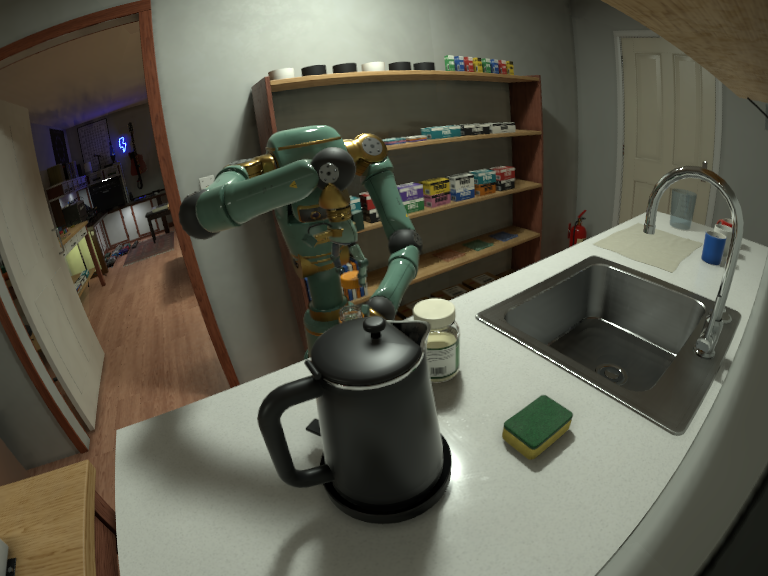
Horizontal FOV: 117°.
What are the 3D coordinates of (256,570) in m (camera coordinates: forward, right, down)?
(0.345, -0.154, 0.340)

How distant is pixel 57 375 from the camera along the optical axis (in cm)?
149.8

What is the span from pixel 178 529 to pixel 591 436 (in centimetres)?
61.1

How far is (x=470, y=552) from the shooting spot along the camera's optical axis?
0.353 meters

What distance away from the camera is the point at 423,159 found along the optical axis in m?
2.104

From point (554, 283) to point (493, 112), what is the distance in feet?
5.900

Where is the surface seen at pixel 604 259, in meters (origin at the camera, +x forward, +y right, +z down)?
(1.003, 0.669, -0.086)

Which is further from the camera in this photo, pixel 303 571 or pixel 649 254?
pixel 649 254

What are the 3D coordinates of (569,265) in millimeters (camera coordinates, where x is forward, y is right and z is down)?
(1000, 539, -65)

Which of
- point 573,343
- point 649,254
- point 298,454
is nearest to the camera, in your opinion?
point 298,454

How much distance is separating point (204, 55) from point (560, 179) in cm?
276.5

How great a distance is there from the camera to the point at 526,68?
2270 millimetres

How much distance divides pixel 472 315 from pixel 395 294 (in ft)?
0.602

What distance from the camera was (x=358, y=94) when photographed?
176.4 centimetres

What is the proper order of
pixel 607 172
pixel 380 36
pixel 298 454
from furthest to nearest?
pixel 607 172
pixel 380 36
pixel 298 454

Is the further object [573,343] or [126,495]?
[573,343]

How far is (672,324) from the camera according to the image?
814mm

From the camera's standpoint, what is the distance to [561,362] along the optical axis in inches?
24.86

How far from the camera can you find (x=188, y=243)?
1.576 meters

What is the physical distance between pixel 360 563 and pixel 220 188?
0.551 m

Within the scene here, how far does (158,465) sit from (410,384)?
464 mm

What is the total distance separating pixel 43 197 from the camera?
5.986ft

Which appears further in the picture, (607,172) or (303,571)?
(607,172)
